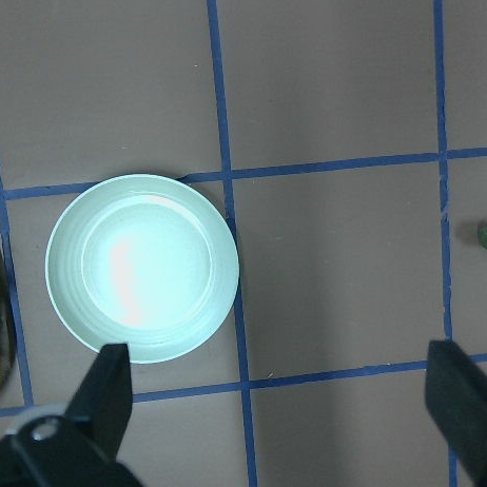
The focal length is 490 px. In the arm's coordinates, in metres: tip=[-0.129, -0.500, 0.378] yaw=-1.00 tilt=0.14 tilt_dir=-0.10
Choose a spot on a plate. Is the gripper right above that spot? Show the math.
Plate: pixel (141, 265)
Going straight down, the gripper lands at: (232, 236)
Gap right in the image ≈ -0.095 m
Gap up in the image ≈ -0.030 m
Image right, in the arm's axes = (cos(yaw), sin(yaw)) = (cos(-1.00), sin(-1.00)) = (0.540, -0.841)
Image up, in the arm's axes = (-sin(yaw), cos(yaw)) = (0.841, 0.540)
Move = gap right · image right + gap up · image up = -0.095 · (0.540, -0.841) + (-0.030) · (0.841, 0.540) = (-0.077, 0.064) m
Target = tip + move = (-0.129, -0.500) + (-0.077, 0.064) = (-0.206, -0.436) m
Length of the move = √((-0.077)² + 0.064²) = 0.100 m
Lined up (within 0.02 m)? 0.100 ≥ 0.02, so no
